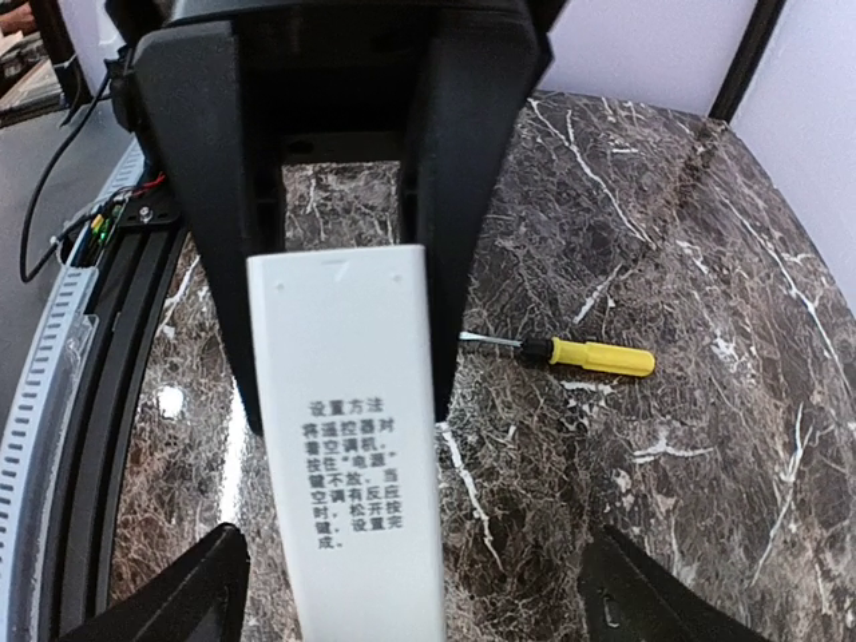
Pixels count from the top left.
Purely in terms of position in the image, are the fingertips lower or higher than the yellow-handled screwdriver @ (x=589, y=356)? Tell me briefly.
In the image, the fingertips appear lower than the yellow-handled screwdriver @ (x=589, y=356).
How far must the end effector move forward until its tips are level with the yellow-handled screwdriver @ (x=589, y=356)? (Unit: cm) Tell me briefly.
Something like 20.0 centimetres.
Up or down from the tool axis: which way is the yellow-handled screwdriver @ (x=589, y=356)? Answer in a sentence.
Move down.
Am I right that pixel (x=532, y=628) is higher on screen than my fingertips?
No.
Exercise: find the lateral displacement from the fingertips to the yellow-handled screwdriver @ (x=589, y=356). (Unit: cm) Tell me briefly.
Maybe 11.9 centimetres right.
